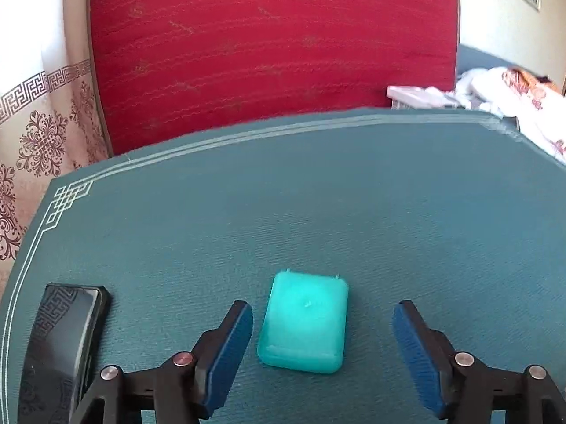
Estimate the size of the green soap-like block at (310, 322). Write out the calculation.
True size ~ 3.7 cm
Edges: (264, 316), (345, 327)
Size in the image = sqrt((345 - 264)**2 + (327 - 316)**2) = 82 px
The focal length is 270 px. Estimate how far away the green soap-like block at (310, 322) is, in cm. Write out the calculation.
Depth = focal length * true size / size in the image = 270 * 3.7 / 82 = 12.2 cm
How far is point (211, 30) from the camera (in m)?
0.657
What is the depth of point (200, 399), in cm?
6.1
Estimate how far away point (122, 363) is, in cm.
10.5
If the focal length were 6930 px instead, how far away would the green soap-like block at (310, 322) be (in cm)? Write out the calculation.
Depth = focal length * true size / size in the image = 6930 * 3.7 / 82 = 312.7 cm
